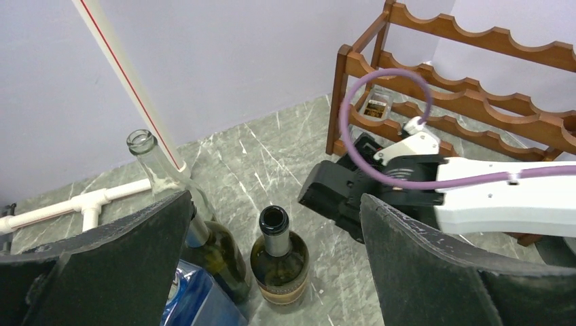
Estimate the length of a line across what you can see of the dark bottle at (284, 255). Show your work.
Real size ≈ 7.2 cm
Endpoints: (250, 255), (308, 255)
Apparent size = 308 - 250 = 58 px
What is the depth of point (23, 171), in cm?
60.4
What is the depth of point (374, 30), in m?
0.562
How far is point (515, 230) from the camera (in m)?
0.252
